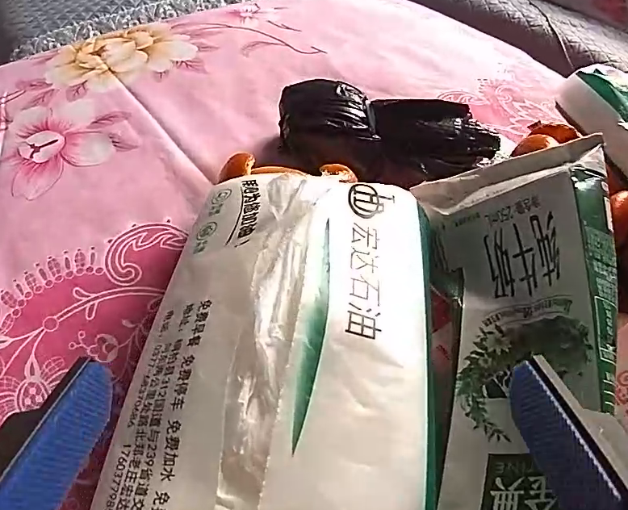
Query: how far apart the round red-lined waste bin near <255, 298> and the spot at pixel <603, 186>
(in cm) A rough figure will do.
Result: I don't see any round red-lined waste bin in this image.
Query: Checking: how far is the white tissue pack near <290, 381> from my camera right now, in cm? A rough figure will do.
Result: Approx. 12 centimeters.
